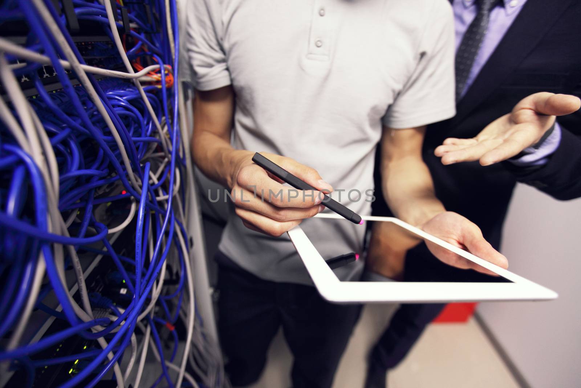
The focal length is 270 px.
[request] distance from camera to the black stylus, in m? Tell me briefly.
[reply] Close to 0.233 m.
